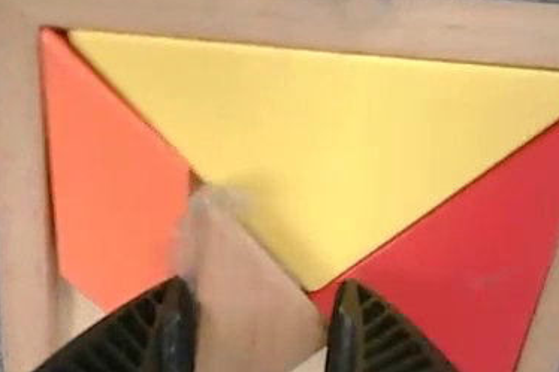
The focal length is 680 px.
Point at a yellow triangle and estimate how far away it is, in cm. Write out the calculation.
Pixel: (341, 145)
Edge pixels: (317, 288), (337, 53)
Apparent size = √((337 - 317)² + (288 - 53)²) = 236 px
True size ≈ 5.0 cm
Depth = focal length × true size / apparent size = 680 × 5.0 / 236 = 14.4 cm
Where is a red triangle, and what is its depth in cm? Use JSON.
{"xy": [464, 272], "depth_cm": 14.8}
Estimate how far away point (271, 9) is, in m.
0.124
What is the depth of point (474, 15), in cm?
12.8
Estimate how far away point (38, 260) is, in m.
0.141
